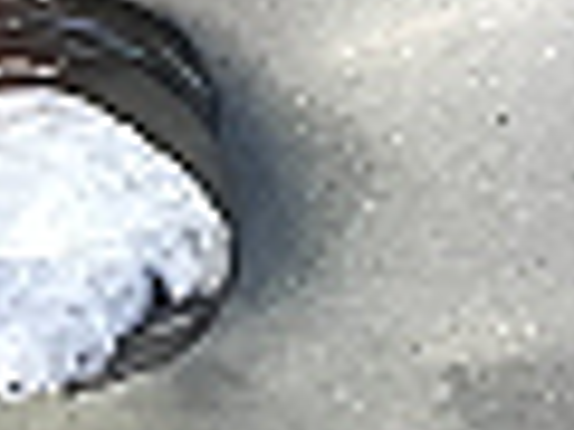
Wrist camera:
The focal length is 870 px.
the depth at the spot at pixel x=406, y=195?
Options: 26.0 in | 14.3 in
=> 26.0 in
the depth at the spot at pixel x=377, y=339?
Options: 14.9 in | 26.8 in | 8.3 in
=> 26.8 in
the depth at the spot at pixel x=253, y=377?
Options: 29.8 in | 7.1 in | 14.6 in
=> 29.8 in
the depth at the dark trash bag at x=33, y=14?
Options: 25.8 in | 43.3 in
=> 25.8 in
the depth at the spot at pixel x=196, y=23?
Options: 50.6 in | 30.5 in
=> 30.5 in
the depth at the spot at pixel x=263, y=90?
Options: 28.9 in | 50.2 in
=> 28.9 in
